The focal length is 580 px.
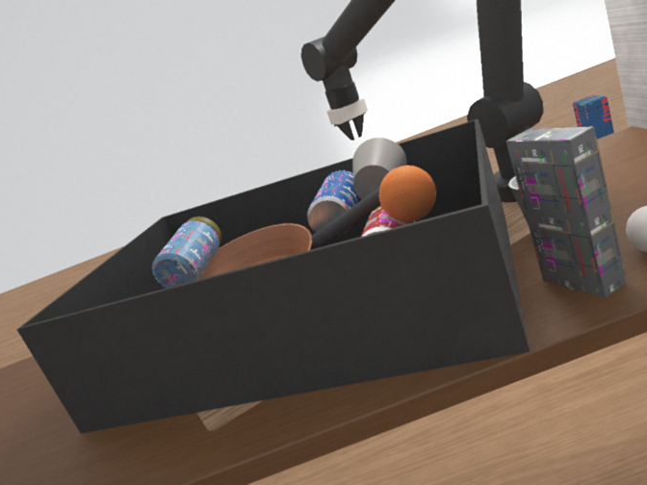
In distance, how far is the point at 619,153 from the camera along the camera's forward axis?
3.399 feet

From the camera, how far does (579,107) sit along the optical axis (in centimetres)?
200.7

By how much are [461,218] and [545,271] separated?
0.213m

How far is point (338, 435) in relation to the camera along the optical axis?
614 millimetres

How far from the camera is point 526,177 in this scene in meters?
0.667

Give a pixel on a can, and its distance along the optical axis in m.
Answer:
(332, 200), 0.824 m

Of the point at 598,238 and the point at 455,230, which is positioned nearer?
the point at 455,230

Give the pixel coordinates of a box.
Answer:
(568,208)

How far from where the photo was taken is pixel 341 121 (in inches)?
52.49

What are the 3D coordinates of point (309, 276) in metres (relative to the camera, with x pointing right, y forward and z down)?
(-0.015, 0.627, 0.037)

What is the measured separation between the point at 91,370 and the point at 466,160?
0.631 m

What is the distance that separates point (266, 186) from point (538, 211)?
503mm

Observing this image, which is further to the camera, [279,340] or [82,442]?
[82,442]

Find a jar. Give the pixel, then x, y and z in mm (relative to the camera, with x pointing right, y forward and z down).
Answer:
(187, 252), at (-193, 832, 14)

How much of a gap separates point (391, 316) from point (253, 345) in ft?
0.554

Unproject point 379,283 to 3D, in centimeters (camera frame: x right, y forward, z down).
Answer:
(5.9, 61.2, 4.3)

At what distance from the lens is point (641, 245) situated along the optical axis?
0.680 m

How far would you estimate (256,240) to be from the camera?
3.064 feet

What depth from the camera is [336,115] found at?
4.364 ft

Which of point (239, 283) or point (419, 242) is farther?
point (239, 283)
